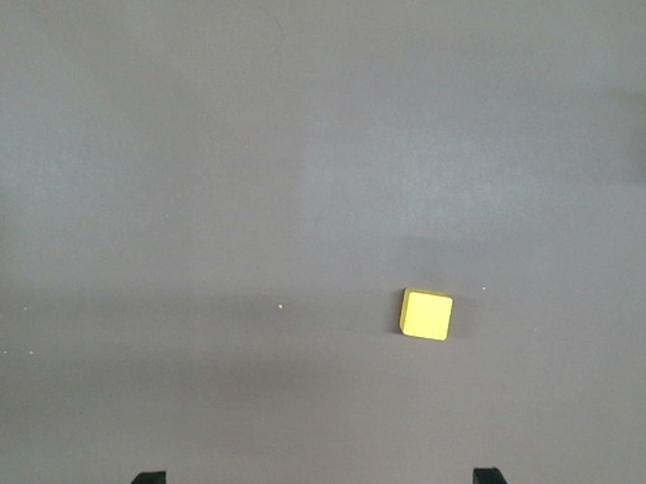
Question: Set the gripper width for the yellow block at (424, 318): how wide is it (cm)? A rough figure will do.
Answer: Just about 6 centimetres.

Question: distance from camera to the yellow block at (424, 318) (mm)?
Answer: I'd estimate 587 millimetres.

